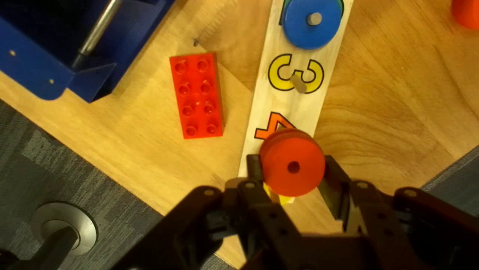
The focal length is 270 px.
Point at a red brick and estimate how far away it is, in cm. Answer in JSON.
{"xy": [197, 95], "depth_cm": 20.3}
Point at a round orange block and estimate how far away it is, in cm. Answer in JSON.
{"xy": [295, 176], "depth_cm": 16.6}
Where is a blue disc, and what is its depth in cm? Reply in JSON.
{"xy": [312, 22], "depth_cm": 16.9}
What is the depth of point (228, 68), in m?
0.215
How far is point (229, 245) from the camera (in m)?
0.278
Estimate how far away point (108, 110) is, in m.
0.232
